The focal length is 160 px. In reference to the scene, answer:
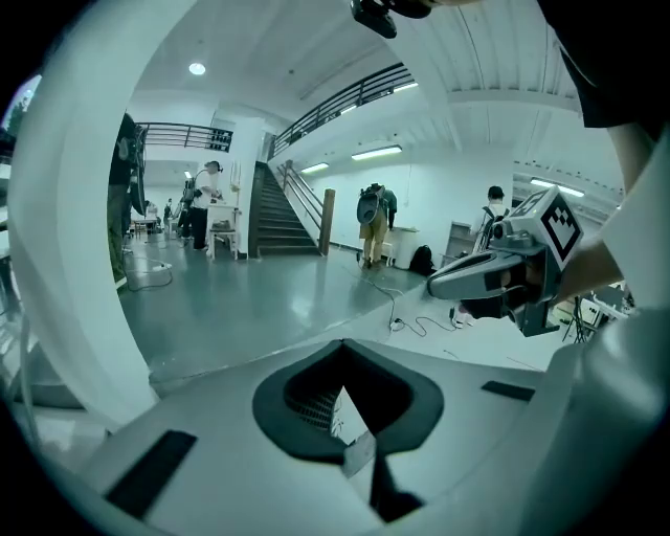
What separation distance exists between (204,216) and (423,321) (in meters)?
3.731

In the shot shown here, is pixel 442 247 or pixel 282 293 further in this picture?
pixel 442 247

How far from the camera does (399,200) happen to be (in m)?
3.201

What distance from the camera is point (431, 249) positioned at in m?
2.809

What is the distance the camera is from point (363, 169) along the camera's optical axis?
12.158ft

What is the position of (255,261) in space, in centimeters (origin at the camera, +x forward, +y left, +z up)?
(216.1, 121.3, 10.0)

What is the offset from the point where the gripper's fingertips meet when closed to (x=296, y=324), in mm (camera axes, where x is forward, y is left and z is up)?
(871, 282, -313)

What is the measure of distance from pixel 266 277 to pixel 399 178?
3.331 m

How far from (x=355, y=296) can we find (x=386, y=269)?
142.7cm

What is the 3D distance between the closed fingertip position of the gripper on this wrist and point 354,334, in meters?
1.139

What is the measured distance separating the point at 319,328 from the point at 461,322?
1.894 meters

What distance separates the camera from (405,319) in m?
1.738

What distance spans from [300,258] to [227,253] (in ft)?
4.144

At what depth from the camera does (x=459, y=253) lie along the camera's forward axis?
2.390m

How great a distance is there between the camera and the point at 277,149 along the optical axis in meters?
4.652

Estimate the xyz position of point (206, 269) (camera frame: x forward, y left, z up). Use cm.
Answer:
(158.2, 158.7, -1.9)

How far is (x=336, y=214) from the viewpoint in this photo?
15.006 feet

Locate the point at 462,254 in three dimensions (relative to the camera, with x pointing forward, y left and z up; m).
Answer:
(2.285, -2.088, 0.222)

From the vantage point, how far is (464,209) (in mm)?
2308

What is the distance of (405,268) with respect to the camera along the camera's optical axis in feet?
9.607

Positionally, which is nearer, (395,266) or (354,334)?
(354,334)

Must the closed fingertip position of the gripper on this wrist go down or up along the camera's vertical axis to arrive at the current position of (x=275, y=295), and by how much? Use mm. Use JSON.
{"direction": "down", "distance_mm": 187}

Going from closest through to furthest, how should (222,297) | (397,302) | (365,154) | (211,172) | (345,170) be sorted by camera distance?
(222,297)
(397,302)
(211,172)
(365,154)
(345,170)

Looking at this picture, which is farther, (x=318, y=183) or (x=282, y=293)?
(x=318, y=183)

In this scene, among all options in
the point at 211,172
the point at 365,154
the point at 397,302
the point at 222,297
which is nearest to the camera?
the point at 222,297

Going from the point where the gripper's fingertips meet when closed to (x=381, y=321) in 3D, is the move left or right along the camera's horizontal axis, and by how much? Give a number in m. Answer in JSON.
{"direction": "right", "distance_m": 0.390}

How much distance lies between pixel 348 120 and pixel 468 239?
3055mm
